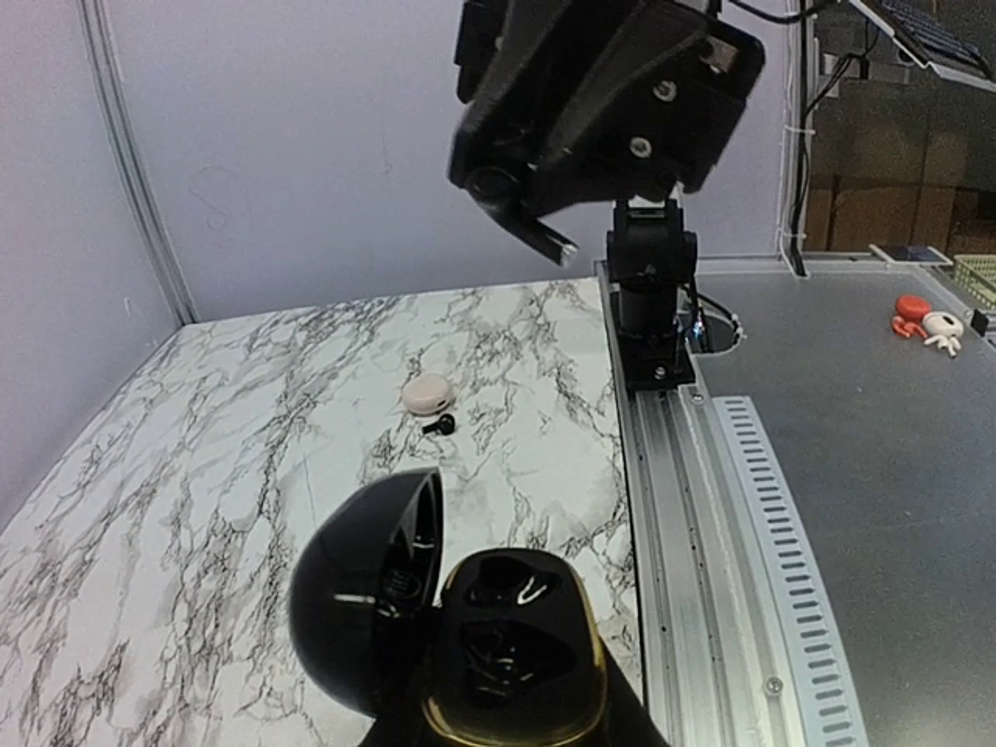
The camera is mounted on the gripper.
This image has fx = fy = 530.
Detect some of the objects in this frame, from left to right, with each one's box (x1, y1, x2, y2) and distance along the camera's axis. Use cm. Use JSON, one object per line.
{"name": "black earbud", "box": [422, 414, 456, 436], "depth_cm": 47.3}
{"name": "red octopus toy", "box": [892, 294, 931, 339], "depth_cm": 51.3}
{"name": "white octopus toy", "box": [923, 311, 965, 358], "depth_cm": 47.4}

